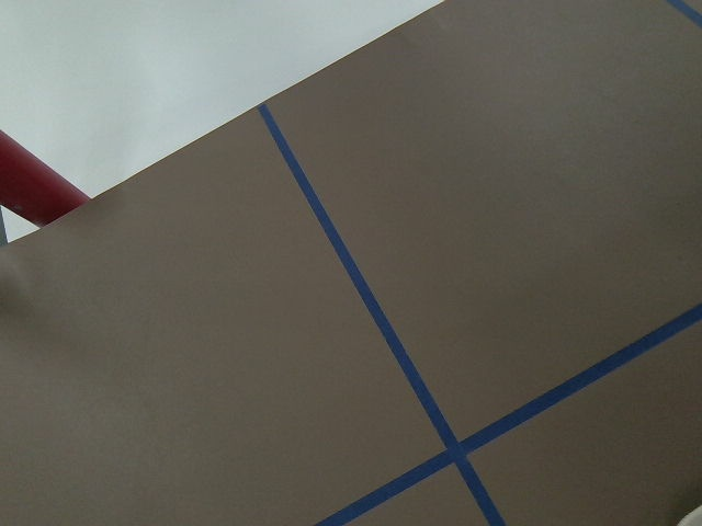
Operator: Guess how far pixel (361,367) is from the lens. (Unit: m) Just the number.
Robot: 0.420
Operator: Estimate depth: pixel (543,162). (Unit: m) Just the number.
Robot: 0.457
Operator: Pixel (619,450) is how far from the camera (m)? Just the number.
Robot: 0.358
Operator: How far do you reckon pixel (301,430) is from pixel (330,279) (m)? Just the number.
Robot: 0.130
